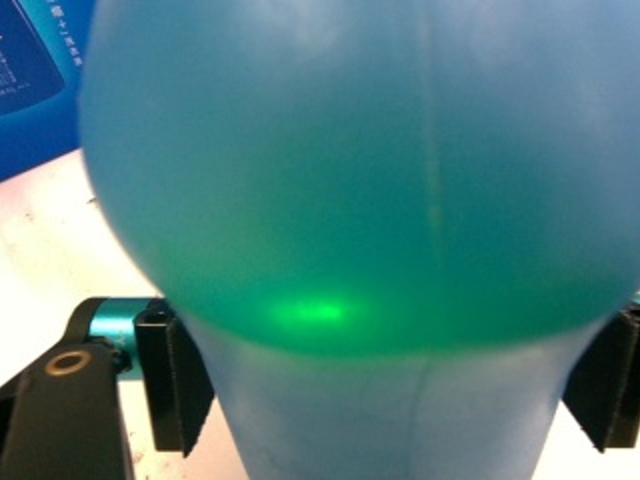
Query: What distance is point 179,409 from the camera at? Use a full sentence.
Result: From the lens, point 179,409 is about 76 mm away.
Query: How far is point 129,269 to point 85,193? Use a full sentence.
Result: Point 129,269 and point 85,193 sit about 91 mm from each other.
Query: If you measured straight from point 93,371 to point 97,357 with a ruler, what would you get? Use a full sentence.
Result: Point 93,371 and point 97,357 sit about 3 mm from each other.
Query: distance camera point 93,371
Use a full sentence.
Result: From the viewpoint of this photo, point 93,371 is 62 mm away.
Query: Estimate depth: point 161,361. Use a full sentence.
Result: From the lens, point 161,361 is about 74 mm away.
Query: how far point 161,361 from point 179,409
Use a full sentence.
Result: A string stretched from point 161,361 to point 179,409 would measure 9 mm.
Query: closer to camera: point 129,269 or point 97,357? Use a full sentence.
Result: Of point 129,269 and point 97,357, the shallower in depth is point 97,357.
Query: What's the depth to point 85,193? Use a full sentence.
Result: The camera sees point 85,193 at a depth of 296 mm.
